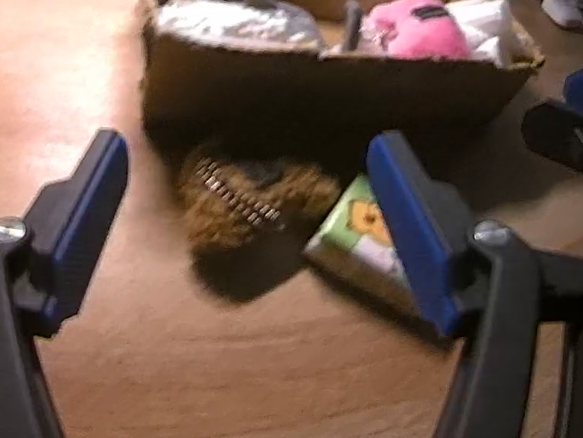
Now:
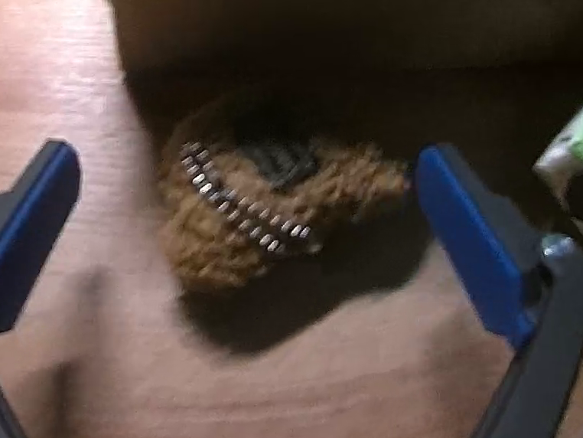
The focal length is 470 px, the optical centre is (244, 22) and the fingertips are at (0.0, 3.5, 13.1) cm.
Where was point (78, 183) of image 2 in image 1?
[126, 179]
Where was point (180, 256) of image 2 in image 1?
[199, 229]
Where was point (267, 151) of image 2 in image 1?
[251, 165]
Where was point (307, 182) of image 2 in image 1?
[276, 184]
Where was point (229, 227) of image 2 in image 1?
[230, 208]
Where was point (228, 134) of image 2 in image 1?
[226, 155]
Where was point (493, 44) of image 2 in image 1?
[398, 107]
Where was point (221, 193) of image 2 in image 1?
[225, 188]
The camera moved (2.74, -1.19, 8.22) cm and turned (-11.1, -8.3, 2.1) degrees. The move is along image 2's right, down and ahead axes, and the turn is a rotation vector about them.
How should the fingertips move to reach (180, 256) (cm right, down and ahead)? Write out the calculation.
Same point in image 1: (199, 229)
Lens distortion: large, but it mostly cancels out here
Without the rotation = (199, 229) rotated by (11.1, 8.3, -2.1) degrees = (274, 127)
Shift in y = 127 − 256 = -129 px
Pixels from centre = 127 − 22 = 105 px
Depth = (focal length × move down − pixels from centre × move ahead) ÷ shift = (470 × (-1.19) − 105 × 8.22) ÷ (-129) = (-559.3 − 863.1) ÷ (-129) = -1422.4 ÷ (-129) = 11.0 cm
Right of the camera ≈ -1.6 cm
Down from the camera ≈ 6.1 cm
From the fingertips = (right, down, depth) − fingertips = (-1.6, 6.1, 11.0) − (0.0, 3.5, 13.1) = (-1.6, 2.6, -2.1) cm
Would closing now pinch that exact spot? no
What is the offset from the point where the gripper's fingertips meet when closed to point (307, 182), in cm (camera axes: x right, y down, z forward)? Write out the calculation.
Same point in image 1: (276, 184)
Lens distortion: small
Without the rotation = (276, 184) rotated by (11.1, 8.3, -2.1) degrees = (347, 87)
Shift in y = 87 − 182 = -95 px
Pixels from centre = 87 − 22 = 65 px
Depth = (focal length × move down − pixels from centre × move ahead) ÷ shift = (470 × (-1.19) − 65 × 8.22) ÷ (-95) = (-559.3 − 534.3) ÷ (-95) = -1093.6 ÷ (-95) = 11.5 cm
Right of the camera ≈ 1.6 cm
Down from the camera ≈ 4.1 cm
From the fingertips = (right, down, depth) − fingertips = (1.6, 4.1, 11.5) − (0.0, 3.5, 13.1) = (1.6, 0.6, -1.6) cm
Would closing now pinch that exact spot? yes
